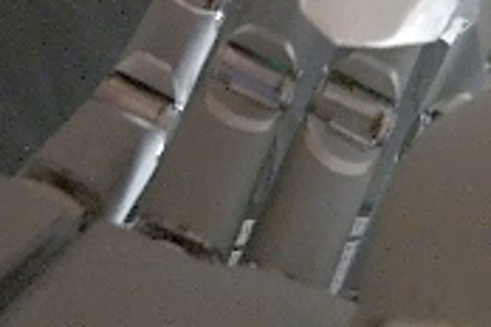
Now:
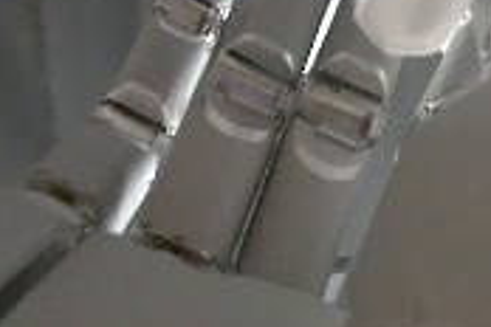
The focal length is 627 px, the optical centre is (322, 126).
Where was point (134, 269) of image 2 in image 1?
on the gripper
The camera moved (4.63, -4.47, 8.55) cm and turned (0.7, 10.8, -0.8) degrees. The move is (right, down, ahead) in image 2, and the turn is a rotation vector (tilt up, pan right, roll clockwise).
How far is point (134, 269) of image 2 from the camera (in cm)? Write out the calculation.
Match in image 1: it moves with the camera, so can't triangulate
Depth by eye ≈ 6.8 cm
